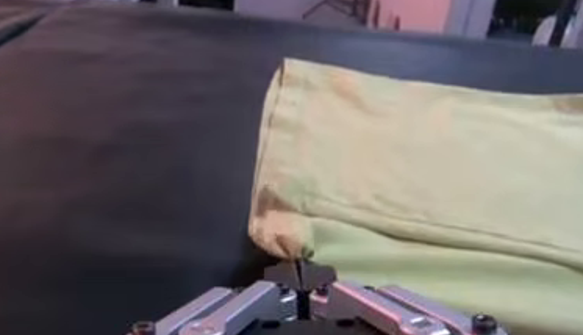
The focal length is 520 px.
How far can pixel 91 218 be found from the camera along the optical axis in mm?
291

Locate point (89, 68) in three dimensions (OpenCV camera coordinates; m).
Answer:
(-0.185, -0.091, 0.461)

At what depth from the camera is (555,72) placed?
567 mm

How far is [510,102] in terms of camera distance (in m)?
0.46

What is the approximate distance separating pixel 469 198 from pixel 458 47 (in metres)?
0.33

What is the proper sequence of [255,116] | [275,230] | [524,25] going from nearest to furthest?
[275,230]
[255,116]
[524,25]

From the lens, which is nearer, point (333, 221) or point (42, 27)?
point (333, 221)

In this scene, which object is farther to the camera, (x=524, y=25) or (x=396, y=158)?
(x=524, y=25)

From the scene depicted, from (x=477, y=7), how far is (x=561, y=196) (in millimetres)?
1027

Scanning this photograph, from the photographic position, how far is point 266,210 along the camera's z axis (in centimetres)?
29.1

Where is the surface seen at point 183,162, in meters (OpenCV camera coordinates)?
(-0.074, -0.004, 0.351)

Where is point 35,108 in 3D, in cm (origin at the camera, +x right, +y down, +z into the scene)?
(-19.8, -4.5, 38.8)

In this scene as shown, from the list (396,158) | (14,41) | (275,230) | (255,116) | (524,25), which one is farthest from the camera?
(524,25)

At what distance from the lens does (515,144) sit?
39.9 centimetres

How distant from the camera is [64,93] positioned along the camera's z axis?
41.5 centimetres

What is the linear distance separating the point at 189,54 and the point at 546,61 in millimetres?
408

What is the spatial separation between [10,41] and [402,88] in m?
0.38

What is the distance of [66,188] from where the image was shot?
0.31 meters

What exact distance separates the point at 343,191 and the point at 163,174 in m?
0.12

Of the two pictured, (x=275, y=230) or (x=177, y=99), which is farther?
(x=177, y=99)

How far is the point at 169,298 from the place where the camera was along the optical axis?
25.0 centimetres

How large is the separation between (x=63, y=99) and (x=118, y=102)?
4.4 cm

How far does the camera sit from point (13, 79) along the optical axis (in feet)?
1.40
